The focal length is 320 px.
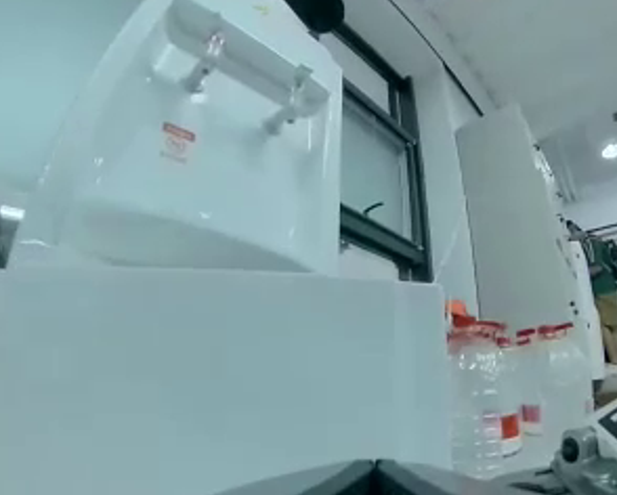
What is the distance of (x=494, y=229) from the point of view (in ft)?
4.64

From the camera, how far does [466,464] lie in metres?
0.54

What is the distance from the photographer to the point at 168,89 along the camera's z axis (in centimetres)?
32.0

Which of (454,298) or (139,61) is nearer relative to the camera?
(139,61)

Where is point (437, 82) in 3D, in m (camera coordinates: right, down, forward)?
(0.877, -1.226, 2.081)

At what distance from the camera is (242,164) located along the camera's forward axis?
0.35 meters

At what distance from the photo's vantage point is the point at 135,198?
26.2cm

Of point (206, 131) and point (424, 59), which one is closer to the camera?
point (206, 131)

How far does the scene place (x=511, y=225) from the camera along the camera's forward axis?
1353 mm

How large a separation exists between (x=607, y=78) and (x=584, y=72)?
28.0 centimetres

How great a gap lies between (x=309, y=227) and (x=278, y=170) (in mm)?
79

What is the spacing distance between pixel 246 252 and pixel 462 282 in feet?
4.69

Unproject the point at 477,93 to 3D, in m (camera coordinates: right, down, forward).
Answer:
(1.434, -1.442, 2.488)

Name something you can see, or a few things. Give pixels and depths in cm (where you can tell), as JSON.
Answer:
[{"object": "bottles", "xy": [487, 386], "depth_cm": 61.2}, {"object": "water dispenser", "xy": [217, 131]}]

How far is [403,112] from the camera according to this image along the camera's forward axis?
2180 mm

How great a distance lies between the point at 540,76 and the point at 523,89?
202 millimetres

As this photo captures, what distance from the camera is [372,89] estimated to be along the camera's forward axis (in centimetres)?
209.4

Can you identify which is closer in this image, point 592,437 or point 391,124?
point 592,437
